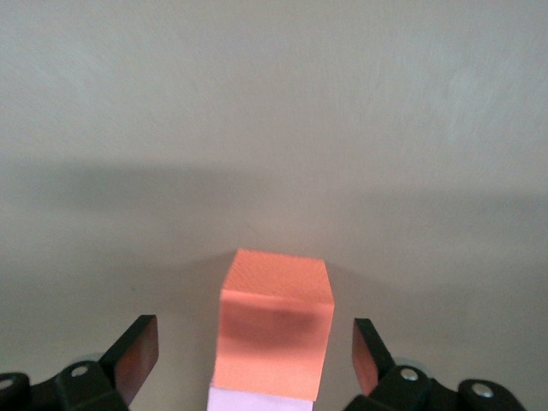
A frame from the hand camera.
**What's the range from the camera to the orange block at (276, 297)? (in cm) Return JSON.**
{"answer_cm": 16.8}

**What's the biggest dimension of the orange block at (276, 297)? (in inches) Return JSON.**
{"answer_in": 3.2}

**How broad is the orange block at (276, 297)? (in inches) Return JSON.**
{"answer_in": 2.2}

